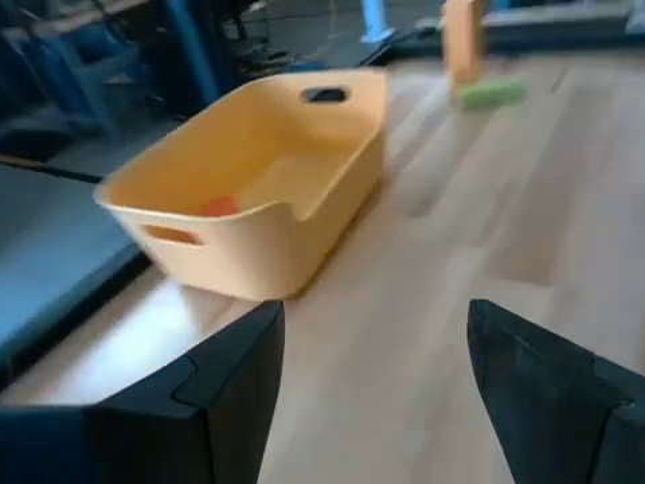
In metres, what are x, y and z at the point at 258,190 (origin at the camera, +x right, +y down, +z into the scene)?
(-0.057, -0.046, 0.394)

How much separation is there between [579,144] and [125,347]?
369 mm

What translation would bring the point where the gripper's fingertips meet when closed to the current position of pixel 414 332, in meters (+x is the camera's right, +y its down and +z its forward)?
(0.036, 0.030, 0.128)

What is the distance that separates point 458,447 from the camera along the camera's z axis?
0.602ft

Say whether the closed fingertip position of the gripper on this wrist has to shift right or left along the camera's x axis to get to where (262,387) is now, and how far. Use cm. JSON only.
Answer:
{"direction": "left", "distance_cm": 2.6}

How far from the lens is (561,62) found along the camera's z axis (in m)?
0.475

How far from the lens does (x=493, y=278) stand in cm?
25.3

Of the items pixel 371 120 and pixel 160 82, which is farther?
pixel 160 82

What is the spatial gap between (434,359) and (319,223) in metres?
0.107

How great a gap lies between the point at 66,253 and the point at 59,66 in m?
1.582

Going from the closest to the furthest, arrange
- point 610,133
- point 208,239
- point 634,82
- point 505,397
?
1. point 505,397
2. point 208,239
3. point 610,133
4. point 634,82

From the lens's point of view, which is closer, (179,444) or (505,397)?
(179,444)

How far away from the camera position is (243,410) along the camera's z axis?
73 mm

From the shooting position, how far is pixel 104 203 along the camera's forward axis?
10.59 inches

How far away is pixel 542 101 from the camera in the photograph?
0.412 meters

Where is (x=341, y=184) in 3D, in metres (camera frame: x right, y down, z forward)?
(0.013, -0.038, 0.293)

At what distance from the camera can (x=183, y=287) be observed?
319 mm

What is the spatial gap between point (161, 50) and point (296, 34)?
152.9cm

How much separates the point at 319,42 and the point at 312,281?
3.831 m

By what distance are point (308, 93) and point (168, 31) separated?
9.888ft

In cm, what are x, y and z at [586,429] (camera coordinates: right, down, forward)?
(3.9, 2.8, 6.2)

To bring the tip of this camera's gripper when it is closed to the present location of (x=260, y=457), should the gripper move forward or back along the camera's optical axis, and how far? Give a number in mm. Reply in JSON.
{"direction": "back", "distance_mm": 24}

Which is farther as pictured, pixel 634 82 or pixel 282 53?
pixel 282 53

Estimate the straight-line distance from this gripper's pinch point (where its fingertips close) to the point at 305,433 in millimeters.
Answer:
123

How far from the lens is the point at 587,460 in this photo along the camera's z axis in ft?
0.204

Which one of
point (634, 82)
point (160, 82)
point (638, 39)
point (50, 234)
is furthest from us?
point (160, 82)

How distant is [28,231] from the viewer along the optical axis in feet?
8.198
